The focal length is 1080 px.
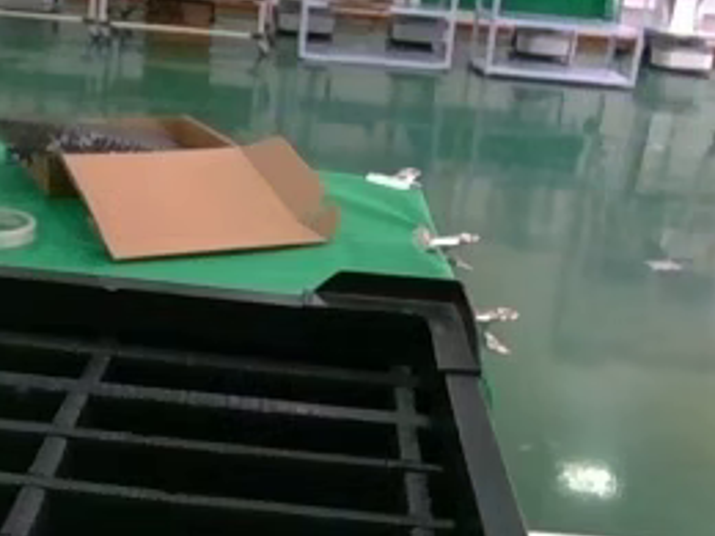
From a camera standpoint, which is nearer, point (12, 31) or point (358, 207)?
point (358, 207)

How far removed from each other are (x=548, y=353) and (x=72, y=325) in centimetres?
235.1

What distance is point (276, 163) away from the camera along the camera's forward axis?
112.3 cm

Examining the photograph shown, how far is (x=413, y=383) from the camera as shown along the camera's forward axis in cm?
50.4

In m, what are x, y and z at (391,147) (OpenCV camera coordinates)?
(0.130, -0.488, 4.388)

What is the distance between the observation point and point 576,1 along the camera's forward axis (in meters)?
5.65

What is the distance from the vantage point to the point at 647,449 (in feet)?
7.80

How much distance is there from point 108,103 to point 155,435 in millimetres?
4303

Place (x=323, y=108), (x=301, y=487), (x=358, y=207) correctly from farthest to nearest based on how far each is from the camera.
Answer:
(x=323, y=108), (x=358, y=207), (x=301, y=487)

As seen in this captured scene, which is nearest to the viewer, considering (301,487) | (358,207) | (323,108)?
(301,487)

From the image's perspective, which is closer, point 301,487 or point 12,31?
point 301,487

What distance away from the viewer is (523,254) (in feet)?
11.25

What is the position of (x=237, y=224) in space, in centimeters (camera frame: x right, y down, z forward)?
(-11.3, -4.1, 100.5)

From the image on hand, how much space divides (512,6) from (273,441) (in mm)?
5437

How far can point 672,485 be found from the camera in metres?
2.25

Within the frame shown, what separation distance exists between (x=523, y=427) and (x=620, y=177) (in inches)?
86.97

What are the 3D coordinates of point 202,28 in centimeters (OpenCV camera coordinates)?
(-83.9, -129.0, 573.4)

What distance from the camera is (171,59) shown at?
216.41 inches

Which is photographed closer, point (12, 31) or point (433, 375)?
point (433, 375)

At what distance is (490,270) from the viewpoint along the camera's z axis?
10.691ft

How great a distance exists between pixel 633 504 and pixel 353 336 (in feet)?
5.83

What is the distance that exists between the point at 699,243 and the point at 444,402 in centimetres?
347.7

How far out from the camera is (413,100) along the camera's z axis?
17.125 feet
